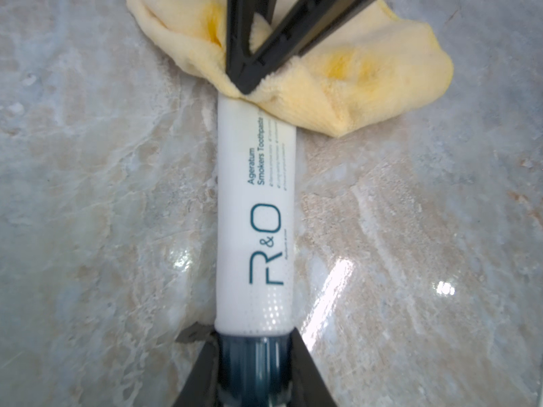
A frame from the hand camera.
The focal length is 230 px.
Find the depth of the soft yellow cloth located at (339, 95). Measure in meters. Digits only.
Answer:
0.117
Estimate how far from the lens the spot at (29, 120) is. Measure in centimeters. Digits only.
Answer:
10.2
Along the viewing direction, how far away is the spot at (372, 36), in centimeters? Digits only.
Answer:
13.1
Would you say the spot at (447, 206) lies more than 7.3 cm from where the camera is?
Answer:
Yes
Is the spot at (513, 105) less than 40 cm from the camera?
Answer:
Yes
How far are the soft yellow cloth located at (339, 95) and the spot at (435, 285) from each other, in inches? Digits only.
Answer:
4.3
